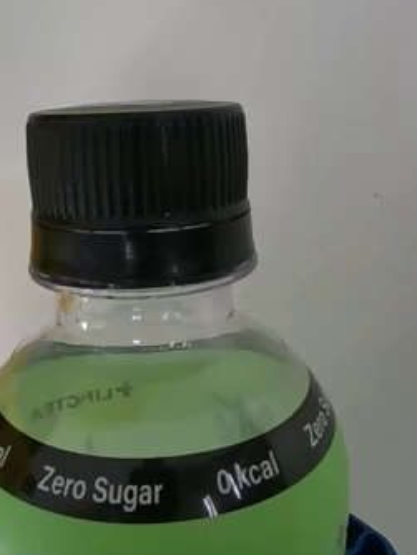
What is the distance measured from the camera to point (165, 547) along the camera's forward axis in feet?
0.312

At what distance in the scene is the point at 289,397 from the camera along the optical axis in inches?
4.42

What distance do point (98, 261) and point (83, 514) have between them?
3.9 cm

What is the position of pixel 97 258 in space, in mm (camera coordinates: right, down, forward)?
(-18, -3, 103)

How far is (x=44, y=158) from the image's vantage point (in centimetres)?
10.5

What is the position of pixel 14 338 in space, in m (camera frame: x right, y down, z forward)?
(-0.055, 0.017, 0.180)

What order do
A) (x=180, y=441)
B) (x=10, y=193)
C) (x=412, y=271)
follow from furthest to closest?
(x=10, y=193) > (x=412, y=271) > (x=180, y=441)

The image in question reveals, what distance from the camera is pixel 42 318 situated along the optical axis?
176 mm

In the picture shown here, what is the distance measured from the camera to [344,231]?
149 mm

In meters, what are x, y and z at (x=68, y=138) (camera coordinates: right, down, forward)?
(-0.022, -0.021, 0.101)

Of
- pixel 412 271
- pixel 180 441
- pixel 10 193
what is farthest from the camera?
pixel 10 193

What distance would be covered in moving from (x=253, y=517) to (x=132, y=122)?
0.206 feet

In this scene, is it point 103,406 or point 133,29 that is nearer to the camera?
point 103,406

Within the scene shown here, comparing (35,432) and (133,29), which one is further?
(133,29)

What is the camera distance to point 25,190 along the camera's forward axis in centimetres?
17.2

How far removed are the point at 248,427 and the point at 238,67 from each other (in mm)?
86

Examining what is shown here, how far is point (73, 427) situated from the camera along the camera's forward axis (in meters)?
0.101

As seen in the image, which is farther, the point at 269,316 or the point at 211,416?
the point at 269,316

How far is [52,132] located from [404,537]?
12.2cm

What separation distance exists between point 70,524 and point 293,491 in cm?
3.6

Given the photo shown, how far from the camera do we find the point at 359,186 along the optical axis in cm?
14.7

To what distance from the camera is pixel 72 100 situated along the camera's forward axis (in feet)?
0.539

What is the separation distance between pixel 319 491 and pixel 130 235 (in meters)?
0.053
